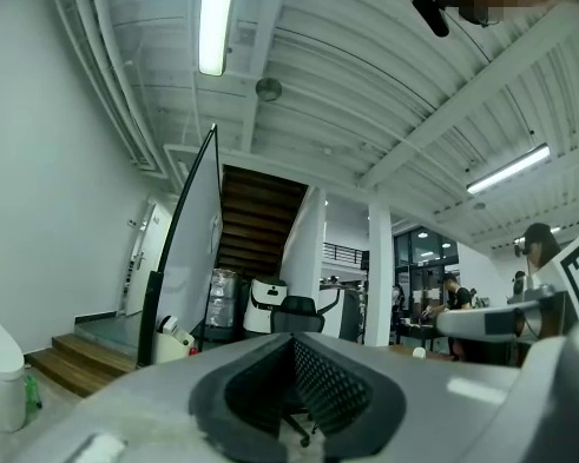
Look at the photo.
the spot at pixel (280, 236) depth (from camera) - 3.37 m
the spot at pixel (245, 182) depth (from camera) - 2.65 m
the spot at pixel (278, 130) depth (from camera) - 1.91 m
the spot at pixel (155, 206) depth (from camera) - 2.87 m
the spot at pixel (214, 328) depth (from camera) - 2.18 m
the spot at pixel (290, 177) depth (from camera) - 2.33 m
